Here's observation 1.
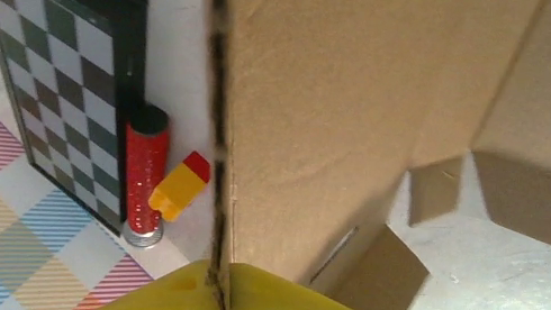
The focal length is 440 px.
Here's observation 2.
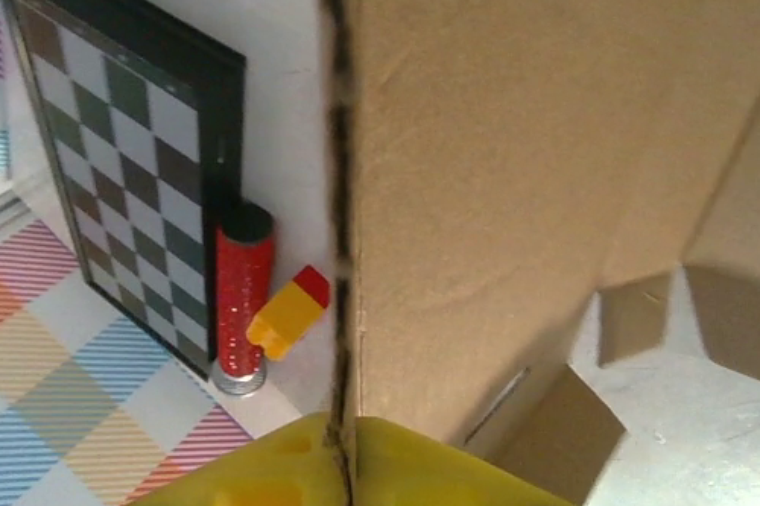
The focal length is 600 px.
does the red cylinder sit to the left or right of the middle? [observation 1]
Left.
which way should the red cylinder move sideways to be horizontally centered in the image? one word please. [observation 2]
Right.
